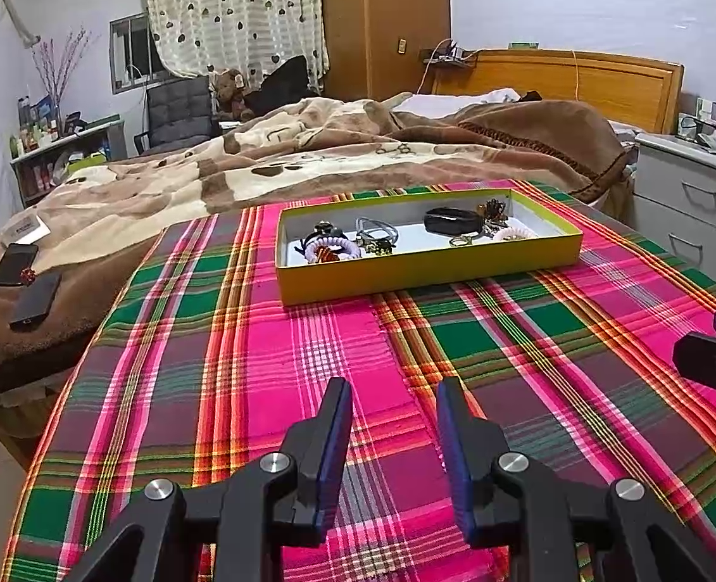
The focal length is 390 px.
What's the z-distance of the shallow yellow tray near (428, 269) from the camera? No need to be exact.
0.31 m

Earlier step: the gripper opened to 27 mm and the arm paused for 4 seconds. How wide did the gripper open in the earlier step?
27 mm

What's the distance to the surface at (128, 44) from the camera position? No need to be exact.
1.95 m

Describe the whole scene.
A shallow yellow box with a white inside holds hair ties and other small accessories on a brightly checked cloth, with dark gripper fingers in the foreground. Behind it is a bed with a rumpled brown and cream blanket. Further back are a dark chair, a patterned curtain, a teddy bear and shelves of bottles.

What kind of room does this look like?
A bedroom

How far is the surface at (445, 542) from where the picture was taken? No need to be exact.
0.14 m

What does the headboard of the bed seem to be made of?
Wood

